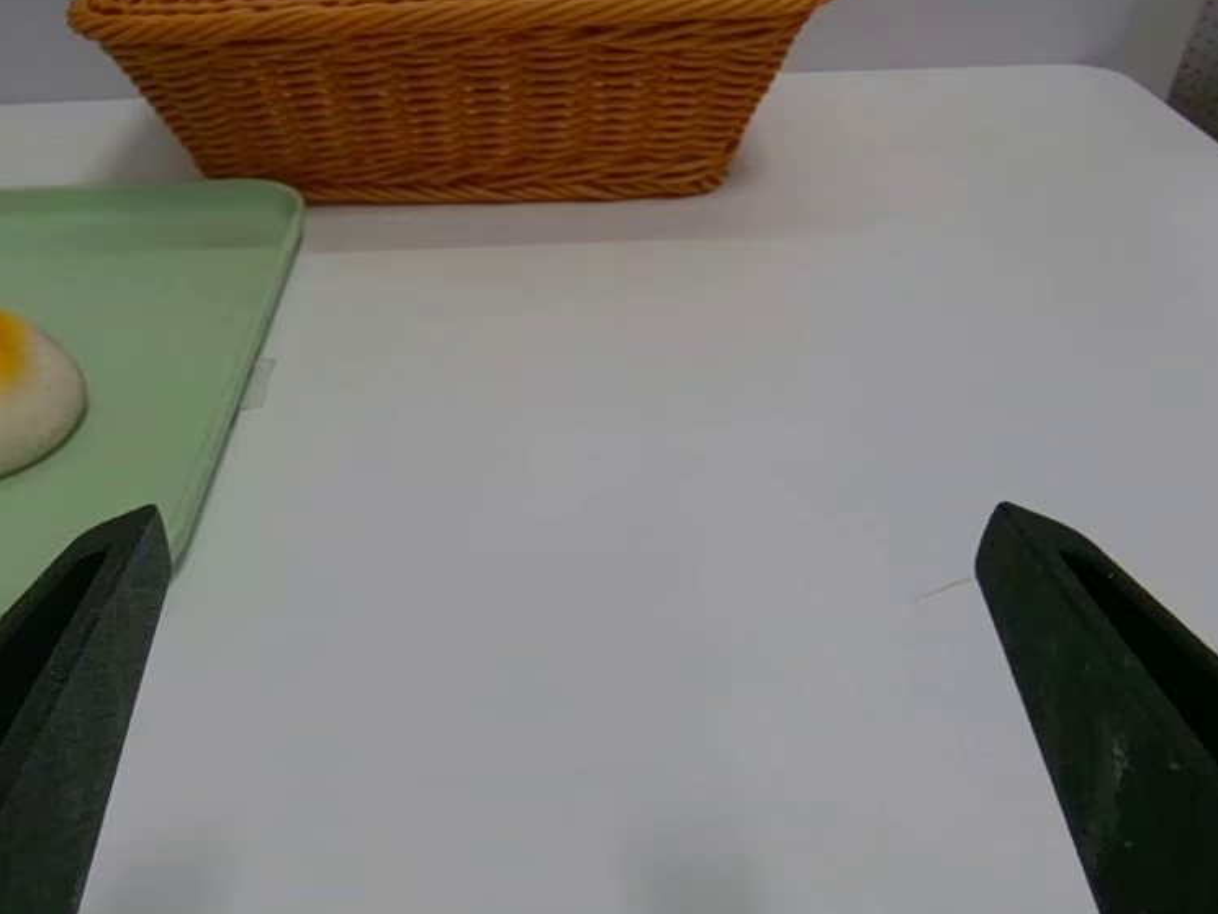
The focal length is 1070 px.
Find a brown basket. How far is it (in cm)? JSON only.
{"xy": [357, 92], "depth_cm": 40.5}
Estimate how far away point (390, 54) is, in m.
0.39
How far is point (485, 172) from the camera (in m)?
0.44
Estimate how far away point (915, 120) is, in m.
0.50
